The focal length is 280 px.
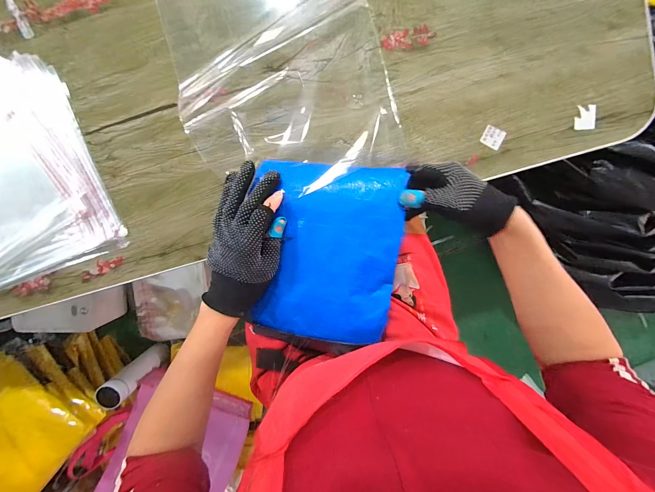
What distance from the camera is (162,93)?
388 millimetres

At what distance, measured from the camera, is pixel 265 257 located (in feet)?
1.08

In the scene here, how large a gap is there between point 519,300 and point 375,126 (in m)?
0.30

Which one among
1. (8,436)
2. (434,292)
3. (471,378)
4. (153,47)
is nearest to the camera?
(471,378)

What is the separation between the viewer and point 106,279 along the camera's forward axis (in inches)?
16.32

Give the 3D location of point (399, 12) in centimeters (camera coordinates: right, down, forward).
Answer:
(9.8, -31.8, 38.2)

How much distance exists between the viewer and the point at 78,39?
1.253 ft

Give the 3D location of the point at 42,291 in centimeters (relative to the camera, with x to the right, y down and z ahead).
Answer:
(-41.8, 6.7, 41.2)

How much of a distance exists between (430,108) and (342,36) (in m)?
0.16

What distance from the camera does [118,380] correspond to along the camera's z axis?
70.7 cm

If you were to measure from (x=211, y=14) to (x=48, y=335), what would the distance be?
0.87m

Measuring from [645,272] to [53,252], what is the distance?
3.726 ft

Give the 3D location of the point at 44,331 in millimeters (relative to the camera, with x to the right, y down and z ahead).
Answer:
(-742, 225, 735)

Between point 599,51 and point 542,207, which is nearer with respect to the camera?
point 599,51

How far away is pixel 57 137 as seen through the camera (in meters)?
0.39

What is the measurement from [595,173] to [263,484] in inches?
28.79

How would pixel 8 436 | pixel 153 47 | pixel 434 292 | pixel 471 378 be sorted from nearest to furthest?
pixel 471 378 < pixel 153 47 < pixel 434 292 < pixel 8 436

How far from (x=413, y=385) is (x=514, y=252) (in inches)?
7.71

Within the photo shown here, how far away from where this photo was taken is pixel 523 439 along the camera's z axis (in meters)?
0.20

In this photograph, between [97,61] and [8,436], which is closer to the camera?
[97,61]

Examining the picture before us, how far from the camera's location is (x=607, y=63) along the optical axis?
1.288 ft

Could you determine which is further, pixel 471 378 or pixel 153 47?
pixel 153 47

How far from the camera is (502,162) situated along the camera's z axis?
41.3 centimetres
